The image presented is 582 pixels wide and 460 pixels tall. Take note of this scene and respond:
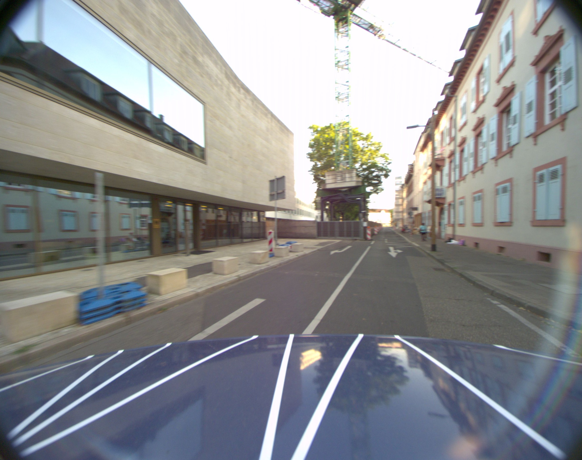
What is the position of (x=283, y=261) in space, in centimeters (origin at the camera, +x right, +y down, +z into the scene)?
(-42, 136, 945)

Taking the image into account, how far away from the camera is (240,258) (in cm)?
1017

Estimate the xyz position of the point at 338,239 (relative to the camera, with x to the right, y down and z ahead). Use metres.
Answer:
(5.03, 0.80, 21.97)

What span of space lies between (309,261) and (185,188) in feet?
20.7

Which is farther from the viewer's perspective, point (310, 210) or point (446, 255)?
point (310, 210)

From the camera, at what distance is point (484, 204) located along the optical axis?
10.6m

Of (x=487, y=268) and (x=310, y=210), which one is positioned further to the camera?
(x=310, y=210)

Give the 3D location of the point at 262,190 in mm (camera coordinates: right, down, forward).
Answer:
(-2158, -3014, 14709)

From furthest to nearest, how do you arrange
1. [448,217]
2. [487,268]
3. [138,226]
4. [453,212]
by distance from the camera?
[138,226]
[448,217]
[453,212]
[487,268]

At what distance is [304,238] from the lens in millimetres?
23424

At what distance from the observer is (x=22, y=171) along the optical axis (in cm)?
501

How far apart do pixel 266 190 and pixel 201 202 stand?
197 inches

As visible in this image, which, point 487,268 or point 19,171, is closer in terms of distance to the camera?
point 19,171

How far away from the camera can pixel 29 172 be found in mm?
5070

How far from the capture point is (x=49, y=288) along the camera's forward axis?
17.4ft

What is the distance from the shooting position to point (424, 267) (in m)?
8.09

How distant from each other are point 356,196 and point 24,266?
26.9 meters

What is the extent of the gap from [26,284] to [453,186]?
883 inches

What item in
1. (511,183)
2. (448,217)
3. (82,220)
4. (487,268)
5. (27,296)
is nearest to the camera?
(27,296)

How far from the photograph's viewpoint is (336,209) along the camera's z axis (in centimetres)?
4411

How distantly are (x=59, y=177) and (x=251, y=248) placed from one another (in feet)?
31.9

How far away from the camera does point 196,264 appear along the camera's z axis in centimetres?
868

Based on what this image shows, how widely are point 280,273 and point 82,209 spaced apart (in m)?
22.3
